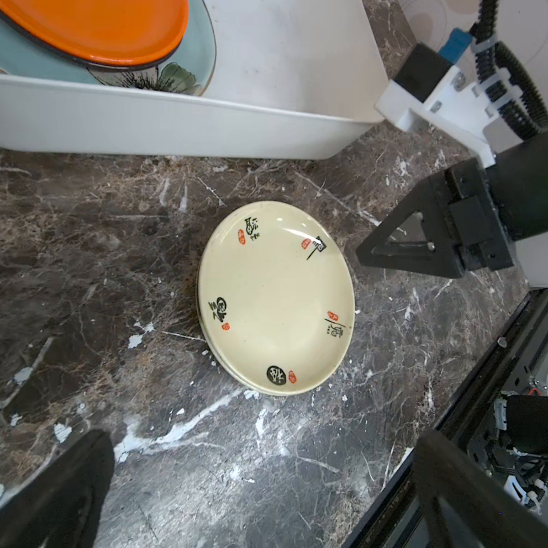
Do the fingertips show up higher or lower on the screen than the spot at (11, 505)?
The fingertips are higher in the image.

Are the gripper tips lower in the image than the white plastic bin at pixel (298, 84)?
Yes.

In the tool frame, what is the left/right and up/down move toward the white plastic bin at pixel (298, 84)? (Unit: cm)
Move 4.7 centimeters right and 11.2 centimeters up.

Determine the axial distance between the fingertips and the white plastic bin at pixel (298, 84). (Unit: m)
Roughly 0.349 meters.

